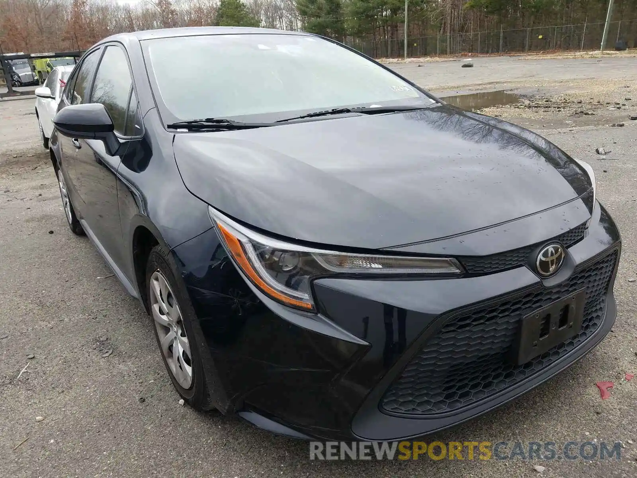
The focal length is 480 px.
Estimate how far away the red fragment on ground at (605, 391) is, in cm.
206.2
